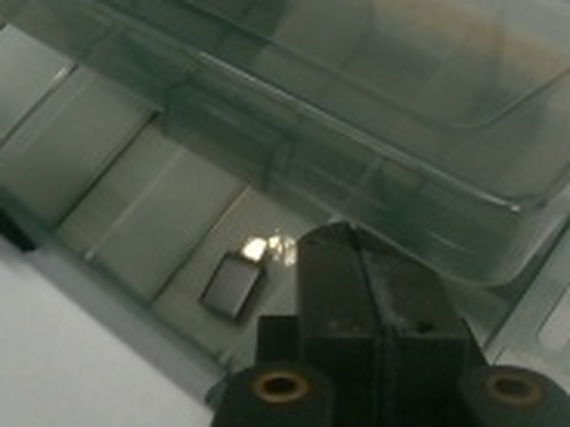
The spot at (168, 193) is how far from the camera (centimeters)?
23 cm from the camera.
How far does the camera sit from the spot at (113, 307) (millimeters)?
219 mm.
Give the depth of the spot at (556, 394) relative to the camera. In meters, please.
Roughly 0.07 m.
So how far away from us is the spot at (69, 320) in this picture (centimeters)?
Approximately 22 cm.
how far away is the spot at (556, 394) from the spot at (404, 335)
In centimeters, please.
Looks like 2 cm.
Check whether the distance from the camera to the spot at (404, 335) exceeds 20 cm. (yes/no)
No.
